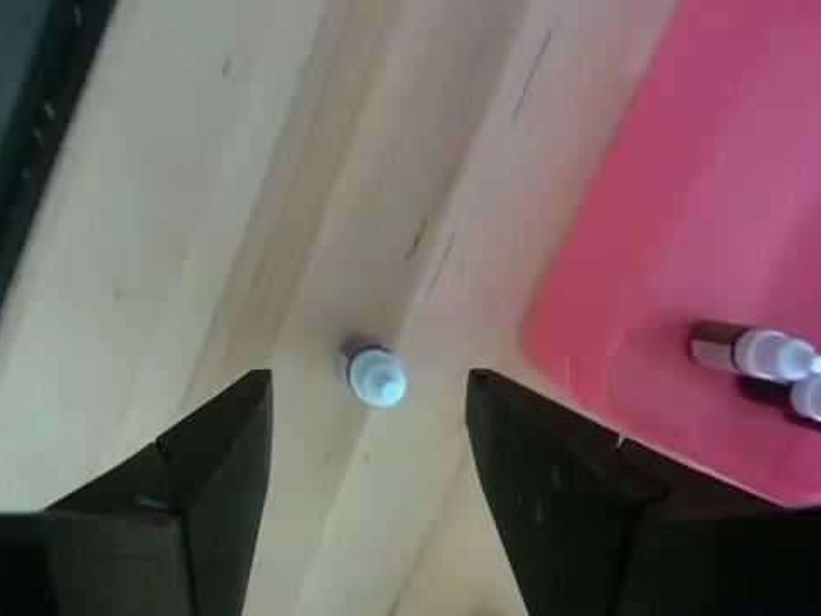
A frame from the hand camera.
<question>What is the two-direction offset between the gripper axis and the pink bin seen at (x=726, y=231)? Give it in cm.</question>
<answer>right: 15.3cm and up: 0.6cm</answer>
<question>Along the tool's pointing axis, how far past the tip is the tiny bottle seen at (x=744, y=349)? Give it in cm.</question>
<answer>9.0cm</answer>
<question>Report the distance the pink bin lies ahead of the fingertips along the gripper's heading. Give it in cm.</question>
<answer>13.0cm</answer>
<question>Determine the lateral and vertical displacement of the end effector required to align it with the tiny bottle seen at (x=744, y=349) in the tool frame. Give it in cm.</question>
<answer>right: 14.2cm and down: 3.0cm</answer>
